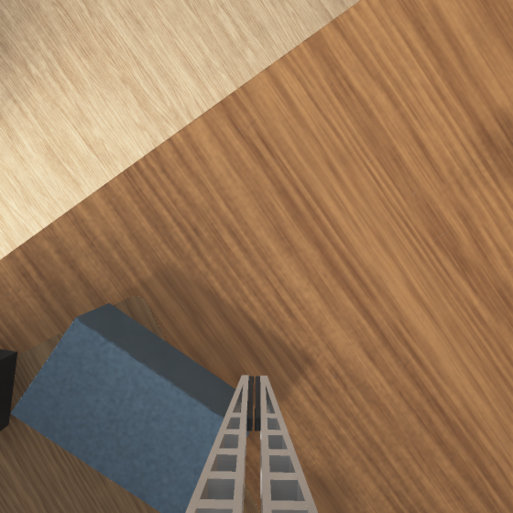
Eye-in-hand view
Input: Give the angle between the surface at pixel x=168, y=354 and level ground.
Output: 90°
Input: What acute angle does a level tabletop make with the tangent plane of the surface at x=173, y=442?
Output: 0°
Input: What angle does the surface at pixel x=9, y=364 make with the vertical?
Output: 0°
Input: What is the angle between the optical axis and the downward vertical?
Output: 3°
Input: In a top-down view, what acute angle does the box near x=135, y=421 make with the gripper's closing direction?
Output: 34°
